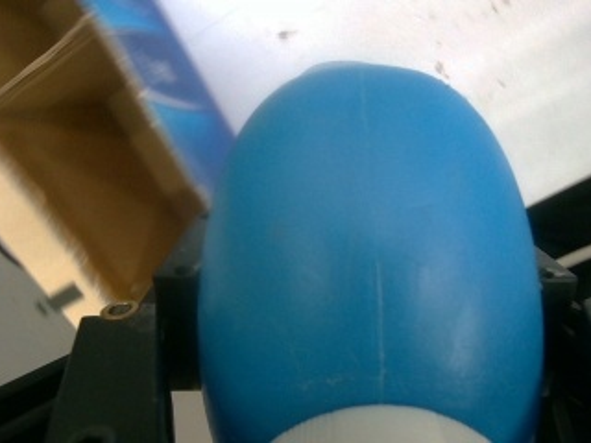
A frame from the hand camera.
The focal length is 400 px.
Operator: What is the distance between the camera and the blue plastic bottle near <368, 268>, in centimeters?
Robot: That's 6.2 cm.
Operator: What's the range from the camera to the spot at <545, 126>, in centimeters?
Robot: The camera is 37.1 cm from the spot at <545, 126>.
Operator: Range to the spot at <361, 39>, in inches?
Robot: The camera is 14.1 in from the spot at <361, 39>.
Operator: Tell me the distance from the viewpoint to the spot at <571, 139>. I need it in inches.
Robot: Approximately 14.7 in.
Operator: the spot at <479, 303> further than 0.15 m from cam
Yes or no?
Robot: No.
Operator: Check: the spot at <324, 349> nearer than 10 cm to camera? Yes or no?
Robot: Yes.
